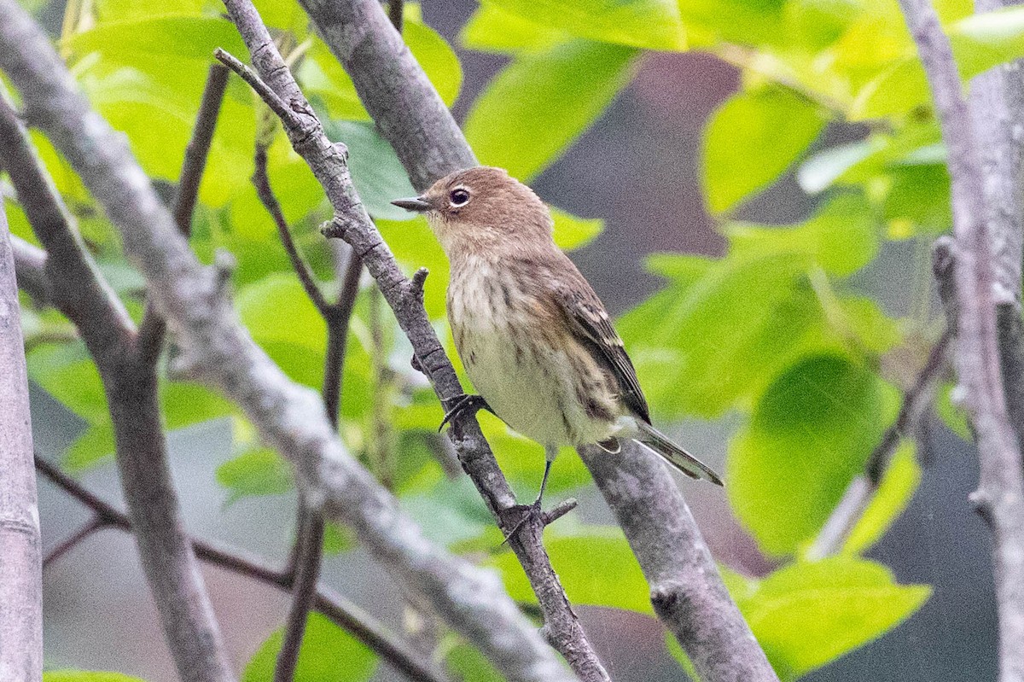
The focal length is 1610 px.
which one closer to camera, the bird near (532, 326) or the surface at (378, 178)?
surface at (378, 178)
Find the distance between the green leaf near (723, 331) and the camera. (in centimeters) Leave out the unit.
54.0
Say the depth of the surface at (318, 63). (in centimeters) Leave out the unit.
48.3
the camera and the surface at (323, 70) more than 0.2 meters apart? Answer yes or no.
yes
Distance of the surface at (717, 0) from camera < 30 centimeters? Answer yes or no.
no
